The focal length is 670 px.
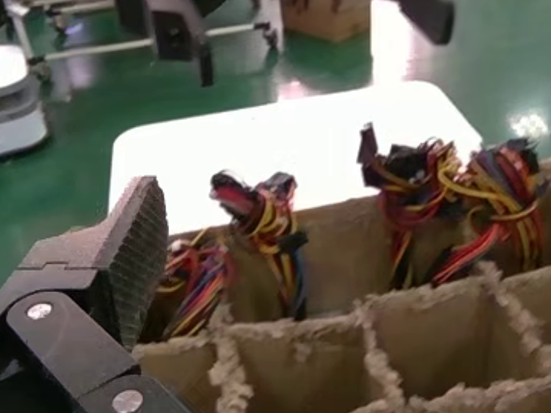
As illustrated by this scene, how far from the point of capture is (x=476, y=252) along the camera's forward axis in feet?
1.529

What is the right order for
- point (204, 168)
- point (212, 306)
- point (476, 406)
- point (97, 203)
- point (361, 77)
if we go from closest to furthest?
point (476, 406), point (212, 306), point (204, 168), point (97, 203), point (361, 77)

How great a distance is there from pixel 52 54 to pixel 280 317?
3.035 m

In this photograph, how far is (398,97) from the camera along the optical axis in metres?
1.195

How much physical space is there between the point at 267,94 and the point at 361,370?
8.139ft

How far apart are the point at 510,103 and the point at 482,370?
2.323 metres

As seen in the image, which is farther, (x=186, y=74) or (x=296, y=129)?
(x=186, y=74)

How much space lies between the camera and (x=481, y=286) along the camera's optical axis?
17.38 inches

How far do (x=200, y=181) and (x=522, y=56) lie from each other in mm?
2308

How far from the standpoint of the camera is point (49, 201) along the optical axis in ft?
7.838

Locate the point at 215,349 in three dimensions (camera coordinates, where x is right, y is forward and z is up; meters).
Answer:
(-0.035, 0.422, -0.087)

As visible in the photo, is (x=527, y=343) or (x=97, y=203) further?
(x=97, y=203)

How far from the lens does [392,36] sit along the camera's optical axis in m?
3.216

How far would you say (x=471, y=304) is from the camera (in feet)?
1.452

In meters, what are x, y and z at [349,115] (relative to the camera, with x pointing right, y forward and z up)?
(0.131, 1.162, 0.160)

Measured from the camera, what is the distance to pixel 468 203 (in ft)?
1.533

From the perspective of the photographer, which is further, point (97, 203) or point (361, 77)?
point (361, 77)

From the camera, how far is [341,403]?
455mm

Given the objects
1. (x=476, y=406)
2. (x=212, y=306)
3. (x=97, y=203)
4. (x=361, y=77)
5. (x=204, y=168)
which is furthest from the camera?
(x=361, y=77)

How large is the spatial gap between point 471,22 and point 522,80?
2.212 ft

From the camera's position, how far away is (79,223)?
7.446ft

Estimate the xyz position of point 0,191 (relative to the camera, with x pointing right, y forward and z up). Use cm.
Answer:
(-97.7, 248.7, 6.0)

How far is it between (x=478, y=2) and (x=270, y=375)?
3.424 metres
